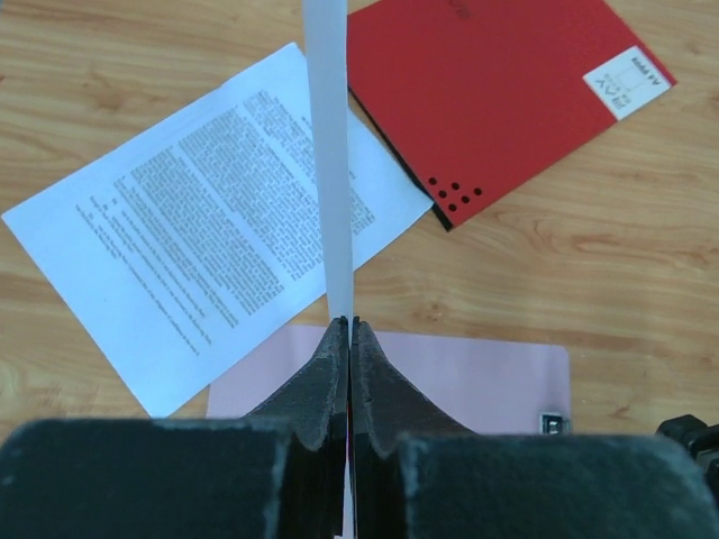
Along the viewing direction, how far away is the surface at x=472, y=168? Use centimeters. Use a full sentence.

The estimated depth of the surface at x=472, y=168 from the camera is 45.0 cm.

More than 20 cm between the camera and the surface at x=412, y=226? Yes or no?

Yes.

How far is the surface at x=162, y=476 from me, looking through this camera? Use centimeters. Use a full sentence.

The surface at x=162, y=476 appears at a camera distance of 3.2 cm.

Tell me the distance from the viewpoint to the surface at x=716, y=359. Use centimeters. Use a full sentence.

The distance between the lens and the surface at x=716, y=359 is 46.7 cm.

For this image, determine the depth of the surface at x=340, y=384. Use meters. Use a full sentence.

The distance between the lens and the surface at x=340, y=384 is 0.095 m.

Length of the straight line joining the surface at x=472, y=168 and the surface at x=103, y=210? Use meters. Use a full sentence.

In the real scene, the surface at x=472, y=168 and the surface at x=103, y=210 are separated by 0.323 m, point to point.

